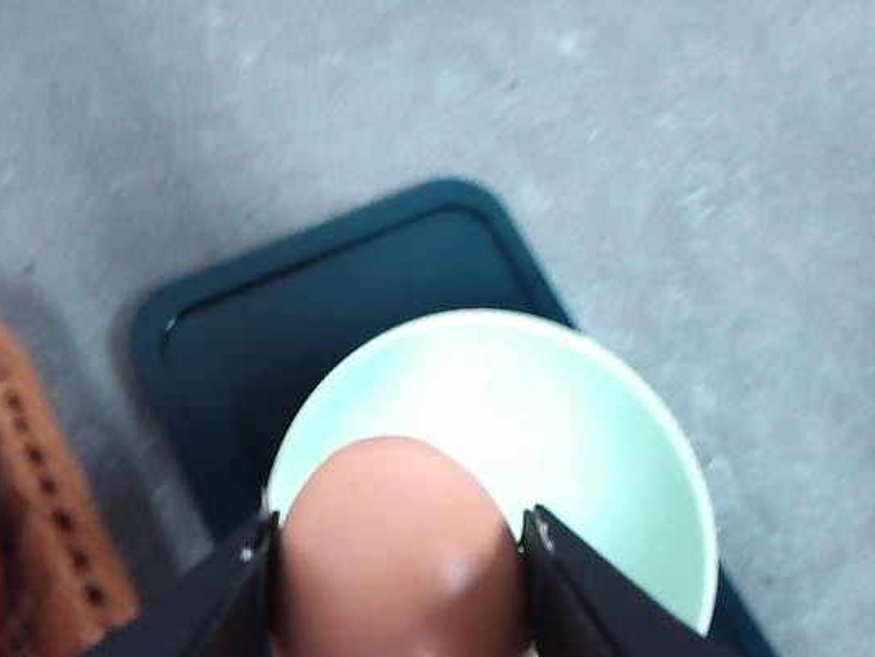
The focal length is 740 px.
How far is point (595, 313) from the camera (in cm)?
32.2
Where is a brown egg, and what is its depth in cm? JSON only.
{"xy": [403, 647], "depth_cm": 10.6}
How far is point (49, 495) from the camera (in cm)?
20.3
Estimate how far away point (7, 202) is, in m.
0.30
